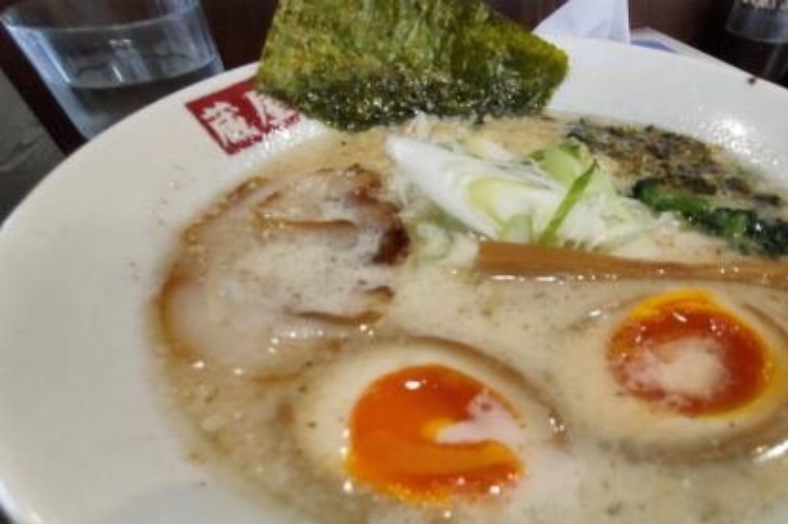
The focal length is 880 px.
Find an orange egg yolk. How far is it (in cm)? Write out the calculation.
Pixel: (414, 437)
Endpoints: (350, 422), (519, 460)
Apparent span = √((519 - 350)² + (460 - 422)²) = 173 px
True span ≈ 3.3 cm
Depth = focal length · true span / apparent span = 880 · 3.3 / 173 = 16.8 cm
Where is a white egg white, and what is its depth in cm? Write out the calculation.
Pixel: (479, 428)
Endpoints: (297, 403), (562, 449)
Apparent span = √((562 - 297)² + (449 - 403)²) = 269 px
True span ≈ 5.3 cm
Depth = focal length · true span / apparent span = 880 · 5.3 / 269 = 17.3 cm
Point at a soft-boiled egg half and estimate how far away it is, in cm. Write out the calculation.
Pixel: (422, 422)
Endpoints: (297, 412), (559, 431)
Apparent span = √((559 - 297)² + (431 - 412)²) = 263 px
True span ≈ 5.1 cm
Depth = focal length · true span / apparent span = 880 · 5.1 / 263 = 17.1 cm
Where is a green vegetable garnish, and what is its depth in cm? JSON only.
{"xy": [724, 221], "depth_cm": 23.0}
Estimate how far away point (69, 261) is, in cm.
18.3
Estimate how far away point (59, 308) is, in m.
0.173
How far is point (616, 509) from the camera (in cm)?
16.1
